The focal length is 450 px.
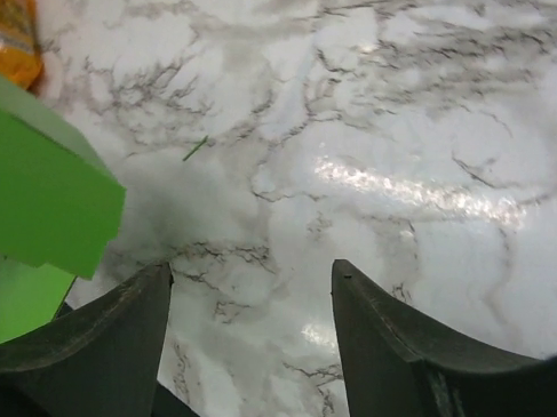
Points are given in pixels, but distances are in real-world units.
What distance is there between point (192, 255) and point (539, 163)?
216 millimetres

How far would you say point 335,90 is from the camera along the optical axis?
10.65 inches

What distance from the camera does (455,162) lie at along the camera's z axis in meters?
0.224

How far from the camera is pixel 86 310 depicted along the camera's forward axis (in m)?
0.099

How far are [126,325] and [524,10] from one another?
227mm

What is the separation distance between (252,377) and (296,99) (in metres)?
0.174

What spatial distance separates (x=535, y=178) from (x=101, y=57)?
1.274 feet

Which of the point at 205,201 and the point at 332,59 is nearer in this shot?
the point at 332,59

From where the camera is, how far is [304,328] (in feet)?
0.836

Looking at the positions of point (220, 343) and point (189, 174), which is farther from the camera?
point (189, 174)

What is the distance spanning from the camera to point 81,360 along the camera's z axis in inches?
3.05

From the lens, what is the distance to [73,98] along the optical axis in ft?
1.457

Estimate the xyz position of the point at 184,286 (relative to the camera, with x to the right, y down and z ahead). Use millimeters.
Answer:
(-66, 55, 313)

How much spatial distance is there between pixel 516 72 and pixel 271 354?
197 millimetres

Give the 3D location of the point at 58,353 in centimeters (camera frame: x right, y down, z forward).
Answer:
(-3.7, 2.5, 7.4)

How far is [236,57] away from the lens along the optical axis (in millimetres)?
323

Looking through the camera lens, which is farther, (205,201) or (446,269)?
(205,201)

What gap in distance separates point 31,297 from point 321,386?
0.520 ft

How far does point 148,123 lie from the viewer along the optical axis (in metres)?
0.368

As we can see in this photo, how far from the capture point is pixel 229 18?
33.4 cm

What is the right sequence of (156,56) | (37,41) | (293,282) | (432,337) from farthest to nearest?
(37,41)
(156,56)
(293,282)
(432,337)

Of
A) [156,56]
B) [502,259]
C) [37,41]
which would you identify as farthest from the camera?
[37,41]

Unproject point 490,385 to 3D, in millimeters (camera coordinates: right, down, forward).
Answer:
(21, 18, 45)
